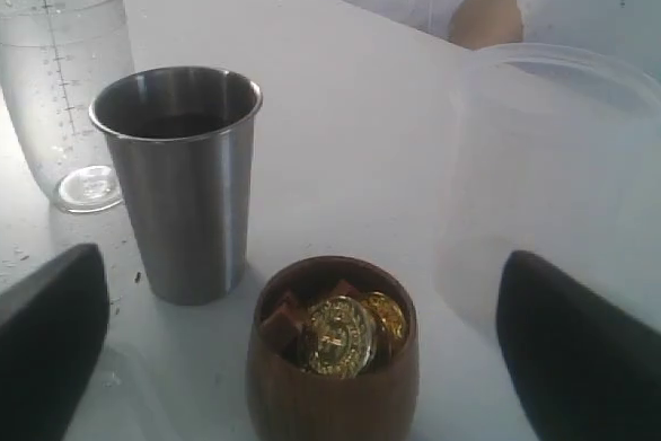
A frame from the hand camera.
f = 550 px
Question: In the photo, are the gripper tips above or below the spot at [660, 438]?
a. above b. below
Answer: a.

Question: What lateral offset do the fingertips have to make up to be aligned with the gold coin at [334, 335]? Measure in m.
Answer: Right: 0.013 meters.

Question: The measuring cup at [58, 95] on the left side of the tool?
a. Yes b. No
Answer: a.

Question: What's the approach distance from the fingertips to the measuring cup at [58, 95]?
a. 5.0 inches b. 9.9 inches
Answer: b.

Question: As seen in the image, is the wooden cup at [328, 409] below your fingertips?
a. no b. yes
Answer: b.

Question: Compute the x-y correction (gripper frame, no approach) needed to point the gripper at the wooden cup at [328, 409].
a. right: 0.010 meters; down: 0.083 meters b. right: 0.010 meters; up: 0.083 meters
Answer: a.

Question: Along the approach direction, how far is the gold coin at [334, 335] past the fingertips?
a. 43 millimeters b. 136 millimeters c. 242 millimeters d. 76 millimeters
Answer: d.

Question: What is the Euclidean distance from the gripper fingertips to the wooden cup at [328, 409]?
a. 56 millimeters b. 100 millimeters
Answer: b.

